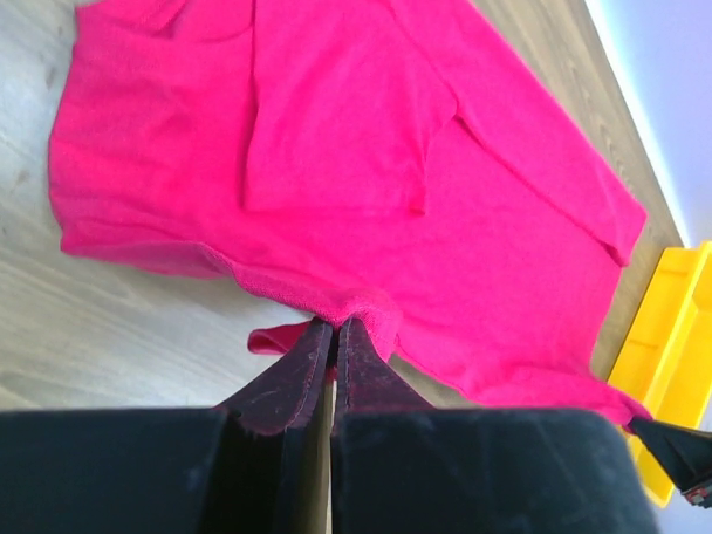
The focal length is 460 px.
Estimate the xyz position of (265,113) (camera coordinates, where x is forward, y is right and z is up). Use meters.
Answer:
(0.311, -0.061, 0.104)

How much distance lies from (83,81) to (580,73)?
507 mm

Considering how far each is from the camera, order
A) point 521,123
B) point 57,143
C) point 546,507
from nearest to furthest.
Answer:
1. point 546,507
2. point 57,143
3. point 521,123

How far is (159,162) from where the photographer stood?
0.280 m

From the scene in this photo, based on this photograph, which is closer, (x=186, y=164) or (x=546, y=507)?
(x=546, y=507)

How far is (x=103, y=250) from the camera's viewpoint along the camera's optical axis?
26.4 cm

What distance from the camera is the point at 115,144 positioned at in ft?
0.865

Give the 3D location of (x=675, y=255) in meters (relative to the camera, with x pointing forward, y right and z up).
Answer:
(0.706, 0.497, 0.017)

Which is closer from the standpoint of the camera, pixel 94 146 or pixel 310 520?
pixel 310 520

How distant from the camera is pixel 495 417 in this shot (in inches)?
1.33

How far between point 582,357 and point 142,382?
55.3cm

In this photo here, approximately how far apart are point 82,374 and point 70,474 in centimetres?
29.0

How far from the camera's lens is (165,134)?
27.8cm

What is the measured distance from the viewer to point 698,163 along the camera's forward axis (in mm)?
636

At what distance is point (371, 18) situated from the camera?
35.2 centimetres

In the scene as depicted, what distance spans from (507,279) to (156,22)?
39.5cm

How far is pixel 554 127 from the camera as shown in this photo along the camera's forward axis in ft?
1.641

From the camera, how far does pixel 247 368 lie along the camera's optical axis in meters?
0.338

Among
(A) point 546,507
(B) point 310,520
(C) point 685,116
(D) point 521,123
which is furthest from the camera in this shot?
(C) point 685,116

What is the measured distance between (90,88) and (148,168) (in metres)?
0.050

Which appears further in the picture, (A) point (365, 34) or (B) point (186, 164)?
(A) point (365, 34)

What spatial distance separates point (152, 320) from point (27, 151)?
0.118 meters

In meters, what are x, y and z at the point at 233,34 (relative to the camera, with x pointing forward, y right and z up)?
(0.297, -0.079, 0.150)
